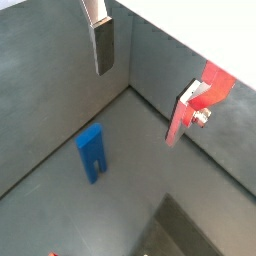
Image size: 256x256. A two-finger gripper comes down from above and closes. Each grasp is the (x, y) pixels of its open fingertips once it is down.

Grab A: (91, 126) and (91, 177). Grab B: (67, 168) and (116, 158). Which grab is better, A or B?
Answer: A

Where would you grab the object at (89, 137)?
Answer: [[74, 164], [108, 135]]

